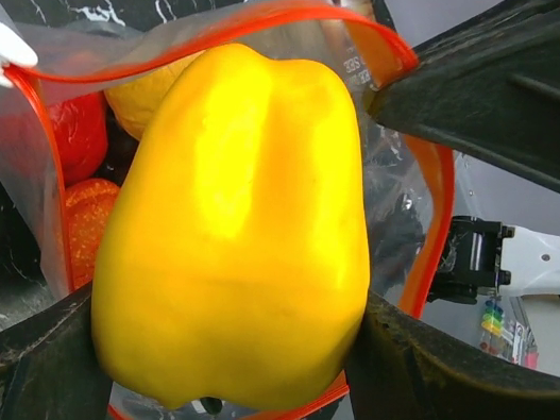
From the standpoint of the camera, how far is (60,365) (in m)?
0.084

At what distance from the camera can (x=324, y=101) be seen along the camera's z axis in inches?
4.28

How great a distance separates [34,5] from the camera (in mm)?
301

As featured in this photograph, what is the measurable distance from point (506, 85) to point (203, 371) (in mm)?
108

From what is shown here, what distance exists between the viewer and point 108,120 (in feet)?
0.769

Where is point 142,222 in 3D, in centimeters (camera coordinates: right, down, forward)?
(-2.9, 0.3, 9.6)

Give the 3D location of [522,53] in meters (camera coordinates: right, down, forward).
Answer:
(0.062, -0.040, 0.125)

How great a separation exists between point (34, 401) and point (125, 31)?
336mm

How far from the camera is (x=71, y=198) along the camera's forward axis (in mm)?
211

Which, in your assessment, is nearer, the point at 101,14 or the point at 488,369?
the point at 488,369

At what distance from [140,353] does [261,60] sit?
2.96 inches

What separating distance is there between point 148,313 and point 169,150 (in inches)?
1.39

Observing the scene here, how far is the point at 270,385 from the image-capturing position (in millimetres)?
102

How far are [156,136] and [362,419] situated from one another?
3.21 inches

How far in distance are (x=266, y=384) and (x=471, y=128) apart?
0.092 metres

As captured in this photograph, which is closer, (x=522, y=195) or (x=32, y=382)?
(x=32, y=382)

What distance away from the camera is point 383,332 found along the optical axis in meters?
0.097

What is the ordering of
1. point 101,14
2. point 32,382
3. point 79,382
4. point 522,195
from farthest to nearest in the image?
point 522,195, point 101,14, point 79,382, point 32,382

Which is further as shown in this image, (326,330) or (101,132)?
(101,132)

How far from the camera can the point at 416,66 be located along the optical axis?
0.131 m

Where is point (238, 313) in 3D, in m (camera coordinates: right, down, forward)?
(-0.009, 0.022, 0.098)

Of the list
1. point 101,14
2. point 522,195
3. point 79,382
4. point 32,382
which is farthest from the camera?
point 522,195

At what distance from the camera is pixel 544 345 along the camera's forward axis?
37.73 inches
